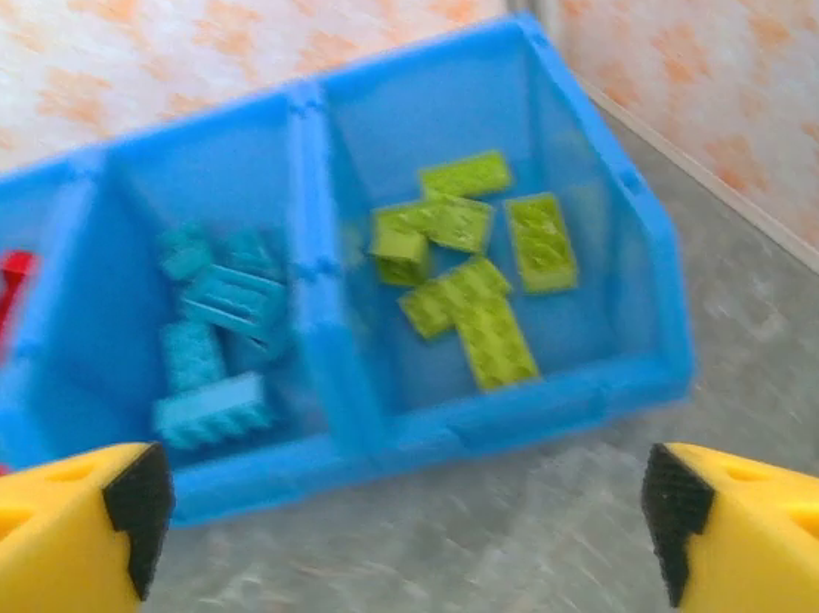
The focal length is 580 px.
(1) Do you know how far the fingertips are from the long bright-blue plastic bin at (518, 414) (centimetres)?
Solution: 18.1
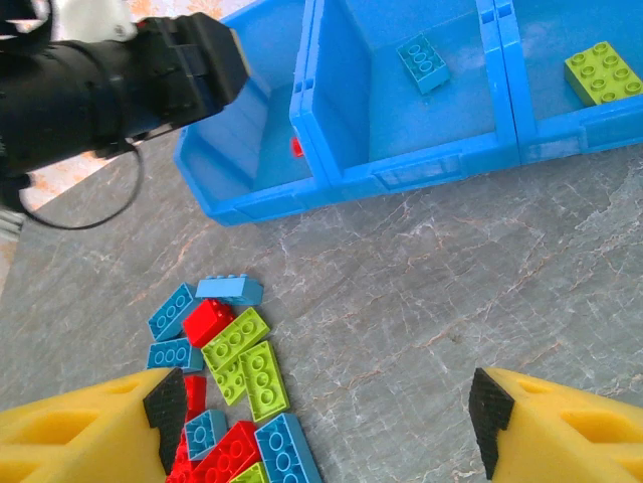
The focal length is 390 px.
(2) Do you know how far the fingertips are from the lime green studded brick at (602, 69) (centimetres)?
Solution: 34.7
